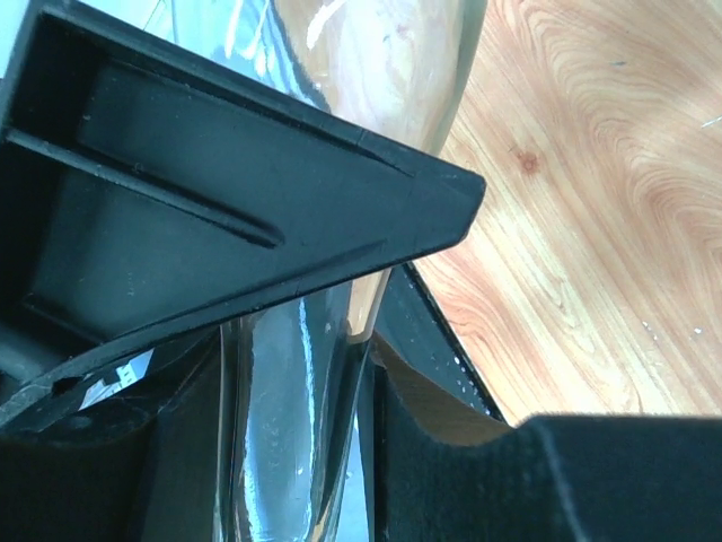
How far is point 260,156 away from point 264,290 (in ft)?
0.08

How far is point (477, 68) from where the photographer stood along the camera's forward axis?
1.159 ft

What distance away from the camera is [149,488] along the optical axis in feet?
0.21

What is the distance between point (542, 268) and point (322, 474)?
0.27m

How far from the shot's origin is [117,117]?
88mm

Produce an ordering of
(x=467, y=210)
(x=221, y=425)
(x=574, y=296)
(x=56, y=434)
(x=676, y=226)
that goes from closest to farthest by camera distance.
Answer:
(x=56, y=434) < (x=467, y=210) < (x=221, y=425) < (x=676, y=226) < (x=574, y=296)

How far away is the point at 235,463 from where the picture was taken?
11.9cm

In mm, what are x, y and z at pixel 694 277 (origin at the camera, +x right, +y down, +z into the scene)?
(196, 4, 304)

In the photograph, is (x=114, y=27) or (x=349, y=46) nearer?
(x=114, y=27)

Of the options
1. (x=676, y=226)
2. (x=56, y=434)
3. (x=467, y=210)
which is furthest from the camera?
(x=676, y=226)

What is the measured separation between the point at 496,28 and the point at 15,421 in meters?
0.36

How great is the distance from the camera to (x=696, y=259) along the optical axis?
30.2 centimetres

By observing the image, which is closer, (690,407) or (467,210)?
(467,210)

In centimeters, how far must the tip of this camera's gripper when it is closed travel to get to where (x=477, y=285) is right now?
25.3

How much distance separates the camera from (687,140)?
29.6 cm

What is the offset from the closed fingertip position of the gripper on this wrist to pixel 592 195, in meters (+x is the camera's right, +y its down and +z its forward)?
(0.169, -0.067, 0.178)

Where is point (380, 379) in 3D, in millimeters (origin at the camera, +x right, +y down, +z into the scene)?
(4, 22, 97)

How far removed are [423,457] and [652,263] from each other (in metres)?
0.32

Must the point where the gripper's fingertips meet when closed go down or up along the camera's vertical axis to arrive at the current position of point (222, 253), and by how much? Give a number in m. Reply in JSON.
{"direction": "up", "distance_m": 0.022}

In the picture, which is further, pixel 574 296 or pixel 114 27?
pixel 574 296

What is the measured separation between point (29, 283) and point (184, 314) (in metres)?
0.04

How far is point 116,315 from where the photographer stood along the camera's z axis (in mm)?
95

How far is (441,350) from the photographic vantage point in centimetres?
40.2

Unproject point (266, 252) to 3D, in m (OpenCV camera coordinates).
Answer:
(-0.018, -0.003, 0.090)

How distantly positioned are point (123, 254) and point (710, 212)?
0.32 m

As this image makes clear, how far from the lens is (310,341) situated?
118mm

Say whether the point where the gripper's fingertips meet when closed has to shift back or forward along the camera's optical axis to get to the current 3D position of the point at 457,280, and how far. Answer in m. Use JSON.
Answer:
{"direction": "forward", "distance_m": 0.238}
